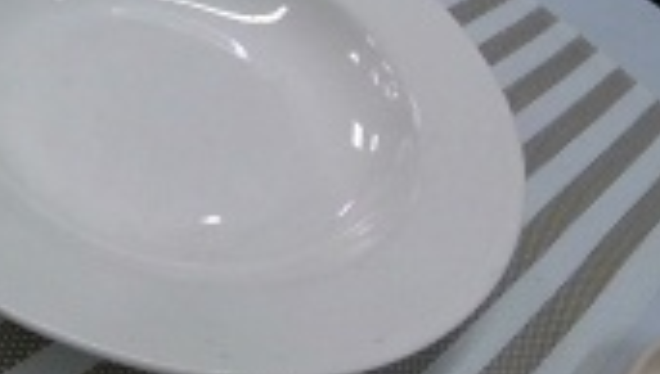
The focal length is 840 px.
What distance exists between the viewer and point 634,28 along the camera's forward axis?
445 millimetres

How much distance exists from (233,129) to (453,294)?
0.309ft

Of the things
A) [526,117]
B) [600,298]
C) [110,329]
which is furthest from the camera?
[526,117]

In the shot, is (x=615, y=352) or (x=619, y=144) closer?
(x=615, y=352)

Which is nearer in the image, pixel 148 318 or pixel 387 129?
pixel 148 318

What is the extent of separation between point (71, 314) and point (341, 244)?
0.087 metres

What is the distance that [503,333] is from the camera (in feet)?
0.882

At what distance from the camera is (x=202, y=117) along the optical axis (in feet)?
0.884

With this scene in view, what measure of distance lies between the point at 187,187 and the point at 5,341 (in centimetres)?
7.4

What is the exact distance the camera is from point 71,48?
0.261 meters

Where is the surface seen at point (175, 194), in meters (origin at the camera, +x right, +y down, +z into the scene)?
(-0.046, 0.002, 0.244)

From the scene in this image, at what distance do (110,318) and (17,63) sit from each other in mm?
108

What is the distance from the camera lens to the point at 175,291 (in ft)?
0.635

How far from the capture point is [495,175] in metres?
0.260

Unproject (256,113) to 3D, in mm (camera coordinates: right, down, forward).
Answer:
(-25, -24, 281)

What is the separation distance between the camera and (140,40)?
0.913 feet

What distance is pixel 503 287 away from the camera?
283mm
